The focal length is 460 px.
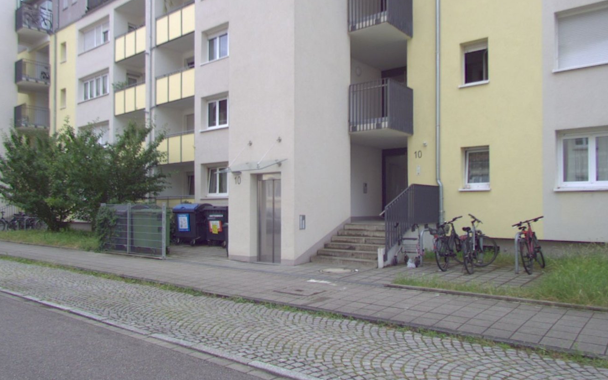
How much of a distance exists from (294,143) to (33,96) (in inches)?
1042

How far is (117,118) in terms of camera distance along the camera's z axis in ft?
79.1

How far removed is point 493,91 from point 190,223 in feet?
33.3

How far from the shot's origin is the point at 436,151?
43.1 feet

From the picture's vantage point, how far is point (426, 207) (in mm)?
12263

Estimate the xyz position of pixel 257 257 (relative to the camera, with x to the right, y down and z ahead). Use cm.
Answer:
(-124, 171, 1205)

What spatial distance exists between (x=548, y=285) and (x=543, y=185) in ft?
15.6

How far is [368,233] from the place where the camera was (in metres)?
12.0

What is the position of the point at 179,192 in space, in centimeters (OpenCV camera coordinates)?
(-619, 11, 2260)

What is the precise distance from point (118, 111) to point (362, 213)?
48.7 ft

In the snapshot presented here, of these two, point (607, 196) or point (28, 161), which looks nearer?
point (607, 196)

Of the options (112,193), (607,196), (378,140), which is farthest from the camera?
(112,193)

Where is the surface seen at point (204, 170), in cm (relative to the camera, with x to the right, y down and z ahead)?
(-427, -82, 1954)

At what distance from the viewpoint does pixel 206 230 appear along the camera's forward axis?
1555 centimetres

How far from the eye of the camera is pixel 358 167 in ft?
51.1

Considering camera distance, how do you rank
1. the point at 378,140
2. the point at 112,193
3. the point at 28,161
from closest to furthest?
the point at 378,140 → the point at 112,193 → the point at 28,161

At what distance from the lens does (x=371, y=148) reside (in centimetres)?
1620

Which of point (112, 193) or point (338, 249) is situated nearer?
point (338, 249)

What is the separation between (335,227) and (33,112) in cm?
2637

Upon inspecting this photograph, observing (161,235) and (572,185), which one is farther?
(161,235)

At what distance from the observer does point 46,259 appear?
13.3m

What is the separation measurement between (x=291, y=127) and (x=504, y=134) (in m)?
5.47

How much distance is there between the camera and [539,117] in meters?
11.6
